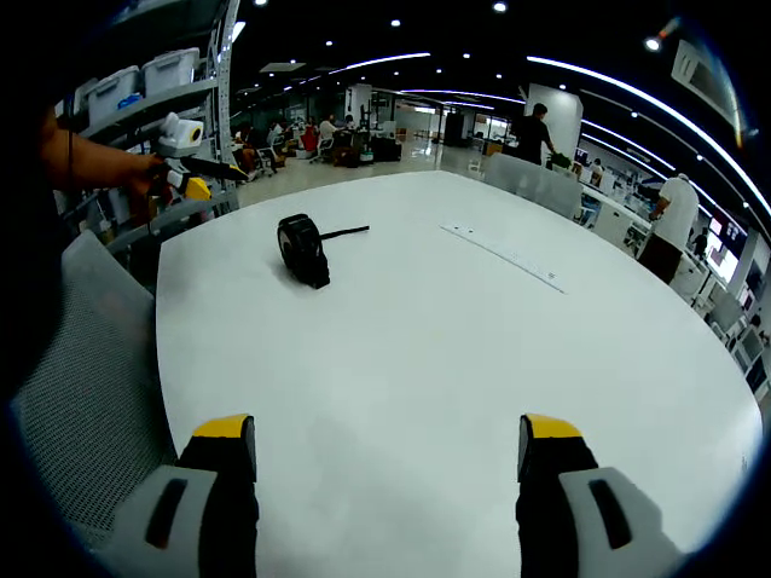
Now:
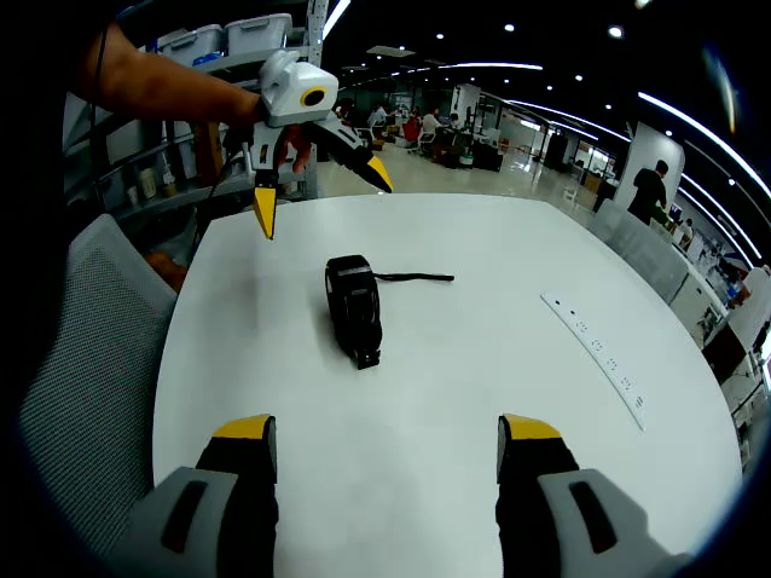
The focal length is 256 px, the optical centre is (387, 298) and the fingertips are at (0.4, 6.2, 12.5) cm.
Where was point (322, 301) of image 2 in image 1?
[276, 260]
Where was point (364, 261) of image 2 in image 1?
[307, 216]
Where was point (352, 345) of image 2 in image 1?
[307, 275]
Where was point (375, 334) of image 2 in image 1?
[323, 262]
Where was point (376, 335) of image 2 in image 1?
[324, 263]
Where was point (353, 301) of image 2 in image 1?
[304, 236]
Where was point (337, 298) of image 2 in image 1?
[291, 242]
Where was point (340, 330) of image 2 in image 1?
[295, 270]
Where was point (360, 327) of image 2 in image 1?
[311, 257]
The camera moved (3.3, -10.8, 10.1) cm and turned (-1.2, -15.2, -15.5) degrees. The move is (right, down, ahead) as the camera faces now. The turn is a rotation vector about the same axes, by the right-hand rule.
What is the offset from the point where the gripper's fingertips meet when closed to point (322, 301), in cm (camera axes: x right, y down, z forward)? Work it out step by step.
Match in image 1: (276, 260)
Lens distortion: too large to triangulate
Depth by eye ≈ 33.2 cm
Right of the camera ≈ -8.7 cm
Down from the camera ≈ 0.4 cm
Offset = (right, down, depth) − fingertips = (-8.7, 0.4, 33.2) − (0.4, 6.2, 12.5) = (-9.1, -5.8, 20.7) cm
Would the fingertips close on that exact spot? no
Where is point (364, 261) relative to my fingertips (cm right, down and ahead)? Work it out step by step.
Match in image 1: (307, 216)
Lens distortion: too large to triangulate
Depth by eye ≈ 26.0 cm
Right of the camera = (x − centre x) × depth ÷ focal length = (364 − 387) × 26.0 ÷ 256 = -2.3 cm
Down from the camera = (y − centre y) × depth ÷ focal length = (261 − 298) × 26.0 ÷ 256 = -3.8 cm
Offset = (right, down, depth) − fingertips = (-2.3, -3.8, 26.0) − (0.4, 6.2, 12.5) = (-2.7, -10.0, 13.5) cm
Would the fingertips close on that exact spot? no
